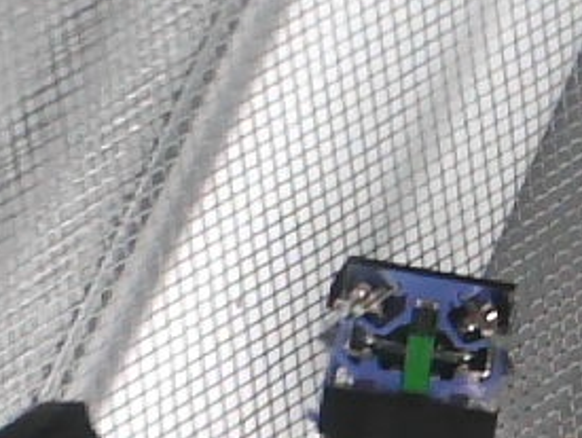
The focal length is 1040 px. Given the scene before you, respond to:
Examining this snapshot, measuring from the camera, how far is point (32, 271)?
31.2cm

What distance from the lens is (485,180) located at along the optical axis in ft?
1.06

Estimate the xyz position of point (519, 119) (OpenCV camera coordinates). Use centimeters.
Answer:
(7.1, -3.1, 32.1)

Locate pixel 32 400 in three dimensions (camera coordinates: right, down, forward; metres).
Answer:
(-0.073, 0.052, 0.312)

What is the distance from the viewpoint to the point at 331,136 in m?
0.33

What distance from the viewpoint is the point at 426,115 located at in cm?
32.4

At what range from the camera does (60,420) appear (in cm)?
10.8

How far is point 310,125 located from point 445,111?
1.68 inches

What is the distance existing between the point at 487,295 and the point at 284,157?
14.0 cm

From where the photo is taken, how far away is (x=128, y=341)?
0.32 meters

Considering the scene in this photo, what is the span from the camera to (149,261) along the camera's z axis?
1.053 feet

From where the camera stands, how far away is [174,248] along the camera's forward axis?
12.85 inches

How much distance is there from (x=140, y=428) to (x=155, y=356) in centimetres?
2.1

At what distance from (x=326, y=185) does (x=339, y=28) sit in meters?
0.05

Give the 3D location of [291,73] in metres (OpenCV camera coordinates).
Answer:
(0.000, -0.045, 0.326)

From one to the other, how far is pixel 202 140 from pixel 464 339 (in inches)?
6.07

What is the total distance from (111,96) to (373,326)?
15.0cm

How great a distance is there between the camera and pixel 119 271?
0.32 metres
